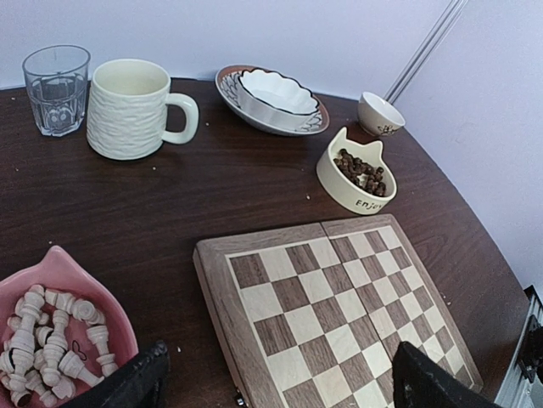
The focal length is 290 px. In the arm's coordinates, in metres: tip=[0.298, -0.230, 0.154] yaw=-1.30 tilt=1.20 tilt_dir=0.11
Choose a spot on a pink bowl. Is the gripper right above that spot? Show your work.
Pink bowl: at (59, 272)
Going straight down, the gripper lands at: (210, 394)
Error right in the picture ≈ -0.130 m
Error up in the picture ≈ 0.051 m
Picture right, in the arm's axes = (cos(yaw), sin(yaw)) = (cos(-1.30), sin(-1.30)) = (0.267, -0.964)
Picture up, in the arm's axes = (-sin(yaw), cos(yaw)) = (0.964, 0.267)
Move = error right * picture right + error up * picture up = -0.130 * (0.267, -0.964) + 0.051 * (0.964, 0.267) = (0.014, 0.139) m
New position = tip + move = (0.298, -0.230) + (0.014, 0.139) = (0.312, -0.091) m
Distance to move = sqrt(0.014^2 + 0.139^2) = 0.140 m
Lined up (within 0.02 m)? 0.140 >= 0.02, so no
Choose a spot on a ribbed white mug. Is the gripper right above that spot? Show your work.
Ribbed white mug: at (131, 97)
Going straight down, the gripper lands at: (210, 394)
Error right in the picture ≈ -0.139 m
Error up in the picture ≈ 0.217 m
Picture right, in the arm's axes = (cos(yaw), sin(yaw)) = (cos(-1.30), sin(-1.30)) = (0.267, -0.964)
Picture up, in the arm's axes = (-sin(yaw), cos(yaw)) = (0.964, 0.267)
Move = error right * picture right + error up * picture up = -0.139 * (0.267, -0.964) + 0.217 * (0.964, 0.267) = (0.172, 0.192) m
New position = tip + move = (0.298, -0.230) + (0.172, 0.192) = (0.470, -0.038) m
Distance to move = sqrt(0.172^2 + 0.192^2) = 0.258 m
Lined up (within 0.02 m)? 0.258 >= 0.02, so no
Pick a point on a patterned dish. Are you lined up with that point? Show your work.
Patterned dish: at (226, 80)
Going straight down, the gripper lands at: (210, 394)
Error right in the picture ≈ -0.061 m, after correcting for the viewing angle (in raw pixels, the point is right of the landing spot)
Error up in the picture ≈ 0.415 m
Picture right, in the arm's axes = (cos(yaw), sin(yaw)) = (cos(-1.30), sin(-1.30)) = (0.267, -0.964)
Picture up, in the arm's axes = (-sin(yaw), cos(yaw)) = (0.964, 0.267)
Move = error right * picture right + error up * picture up = -0.061 * (0.267, -0.964) + 0.415 * (0.964, 0.267) = (0.384, 0.170) m
New position = tip + move = (0.298, -0.230) + (0.384, 0.170) = (0.682, -0.060) m
Distance to move = sqrt(0.384^2 + 0.170^2) = 0.420 m
Lined up (within 0.02 m)? 0.420 >= 0.02, so no
